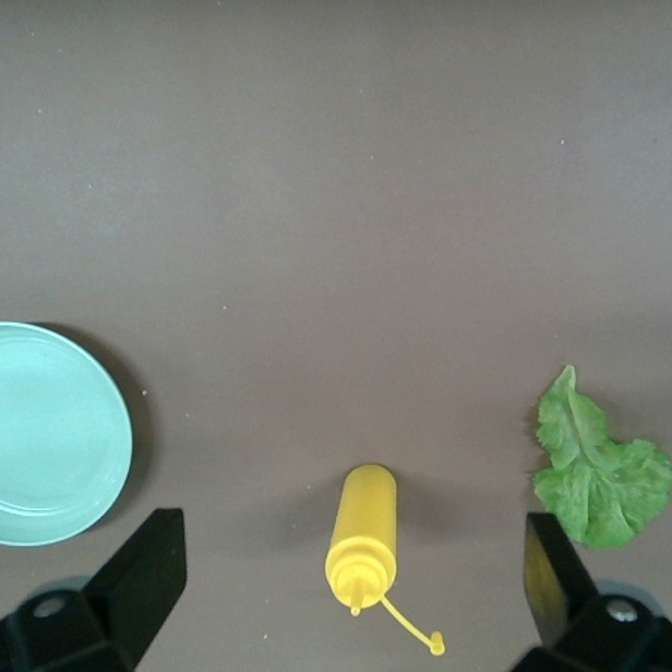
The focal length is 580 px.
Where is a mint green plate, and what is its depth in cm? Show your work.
Pixel: (23, 423)
Opposite edges: (23, 324), (23, 545)
Span in the image = 545 - 324 = 221 px
Real span: about 19.6 cm
Depth = focal length * real span / span in the image = 580 * 19.6 / 221 = 51.4 cm
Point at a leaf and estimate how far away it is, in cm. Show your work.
Pixel: (606, 485)
Opposite edges: (539, 421), (646, 522)
Span in the image = sqrt((646 - 539)^2 + (522 - 421)^2) = 147 px
Real span: about 13.5 cm
Depth = focal length * real span / span in the image = 580 * 13.5 / 147 = 53.3 cm
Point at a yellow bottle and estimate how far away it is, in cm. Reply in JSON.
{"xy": [359, 566], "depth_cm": 37.3}
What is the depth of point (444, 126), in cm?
47.8
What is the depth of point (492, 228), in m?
0.489
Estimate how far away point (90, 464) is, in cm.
51.4
